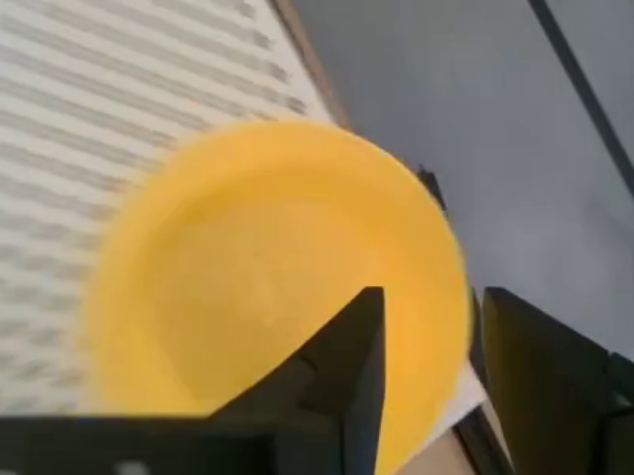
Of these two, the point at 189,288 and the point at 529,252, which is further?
the point at 529,252

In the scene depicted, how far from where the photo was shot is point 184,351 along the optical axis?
189 mm

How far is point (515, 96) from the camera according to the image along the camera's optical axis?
1532mm

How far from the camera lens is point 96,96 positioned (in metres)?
0.22

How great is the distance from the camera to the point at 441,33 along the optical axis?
149.7 cm

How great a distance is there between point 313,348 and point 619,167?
1.86 metres

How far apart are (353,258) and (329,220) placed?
0.02 meters

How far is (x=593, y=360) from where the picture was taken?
0.219ft

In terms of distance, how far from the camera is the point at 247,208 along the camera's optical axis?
0.20 meters

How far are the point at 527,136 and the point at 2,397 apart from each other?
157.5 cm

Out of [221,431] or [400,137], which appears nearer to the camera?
[221,431]

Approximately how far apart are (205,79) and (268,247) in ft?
0.28

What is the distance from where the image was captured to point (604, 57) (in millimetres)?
1700

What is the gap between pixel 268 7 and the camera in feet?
0.83

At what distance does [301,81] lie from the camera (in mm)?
247

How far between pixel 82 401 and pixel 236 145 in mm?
107

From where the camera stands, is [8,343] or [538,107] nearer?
[8,343]

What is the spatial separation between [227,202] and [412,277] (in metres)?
0.08

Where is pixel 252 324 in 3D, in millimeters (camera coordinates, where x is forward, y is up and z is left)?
(196, -33, 23)

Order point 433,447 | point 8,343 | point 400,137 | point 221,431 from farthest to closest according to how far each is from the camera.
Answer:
1. point 400,137
2. point 433,447
3. point 8,343
4. point 221,431

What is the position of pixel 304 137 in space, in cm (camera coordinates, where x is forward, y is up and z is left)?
(19.4, 3.8, 0.4)

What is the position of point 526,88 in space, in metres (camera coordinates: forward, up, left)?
(1.552, 0.474, -0.666)

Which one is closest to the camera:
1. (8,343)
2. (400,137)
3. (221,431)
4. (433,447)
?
(221,431)
